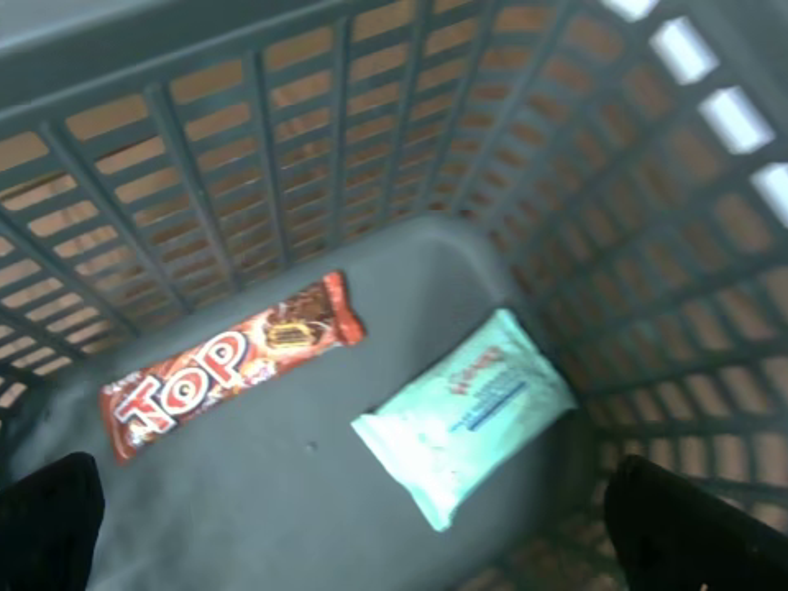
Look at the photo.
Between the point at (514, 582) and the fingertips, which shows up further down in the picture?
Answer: the point at (514, 582)
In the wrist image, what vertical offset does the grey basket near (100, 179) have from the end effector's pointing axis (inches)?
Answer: 0.9 inches up
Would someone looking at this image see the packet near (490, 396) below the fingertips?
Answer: no
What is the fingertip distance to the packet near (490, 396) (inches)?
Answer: 10.7 inches
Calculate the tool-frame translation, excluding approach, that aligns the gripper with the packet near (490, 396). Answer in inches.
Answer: 3.6 inches right, 5.6 inches down
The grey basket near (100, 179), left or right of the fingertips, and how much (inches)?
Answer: 3.8 inches left
